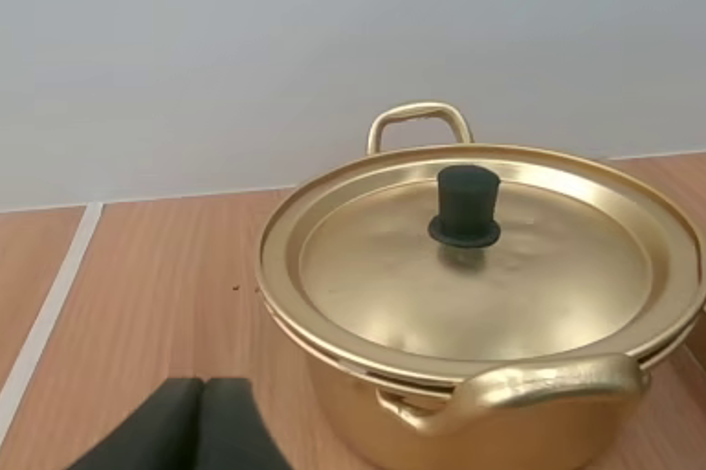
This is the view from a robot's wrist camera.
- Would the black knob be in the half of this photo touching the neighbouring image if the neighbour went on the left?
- no
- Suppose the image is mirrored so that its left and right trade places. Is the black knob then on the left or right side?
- left
